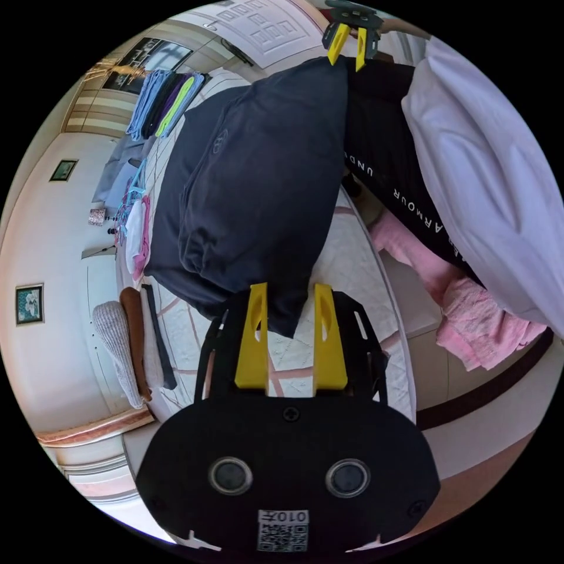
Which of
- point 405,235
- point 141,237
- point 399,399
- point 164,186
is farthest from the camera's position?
point 141,237

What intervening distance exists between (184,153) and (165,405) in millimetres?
1408

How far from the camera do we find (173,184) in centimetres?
42.2

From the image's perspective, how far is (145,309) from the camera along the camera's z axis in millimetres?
537

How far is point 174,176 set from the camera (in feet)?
1.378

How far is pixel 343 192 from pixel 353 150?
98 millimetres

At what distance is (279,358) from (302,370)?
42 millimetres

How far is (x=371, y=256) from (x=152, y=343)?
2.553 feet

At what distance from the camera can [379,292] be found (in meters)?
0.240

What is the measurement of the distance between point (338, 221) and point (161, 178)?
2.815ft

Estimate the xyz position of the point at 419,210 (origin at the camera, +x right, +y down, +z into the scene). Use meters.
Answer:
(0.230, -0.131, 0.202)

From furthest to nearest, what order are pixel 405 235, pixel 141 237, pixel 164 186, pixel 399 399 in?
pixel 141 237, pixel 164 186, pixel 405 235, pixel 399 399

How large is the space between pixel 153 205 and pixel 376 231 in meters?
0.958

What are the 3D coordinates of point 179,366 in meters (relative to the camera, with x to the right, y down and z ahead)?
(-0.392, 0.298, 0.507)

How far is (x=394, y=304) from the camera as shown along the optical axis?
0.767 feet

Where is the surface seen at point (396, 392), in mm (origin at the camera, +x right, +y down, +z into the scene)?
(197, 182, 211)

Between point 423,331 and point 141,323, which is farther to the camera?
point 423,331

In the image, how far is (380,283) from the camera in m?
0.245

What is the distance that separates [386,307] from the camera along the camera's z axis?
23.7 centimetres

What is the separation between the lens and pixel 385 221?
1.245 feet

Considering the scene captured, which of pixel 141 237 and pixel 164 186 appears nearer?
pixel 164 186

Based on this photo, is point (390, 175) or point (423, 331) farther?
point (423, 331)

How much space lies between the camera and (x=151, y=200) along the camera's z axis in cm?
62.6
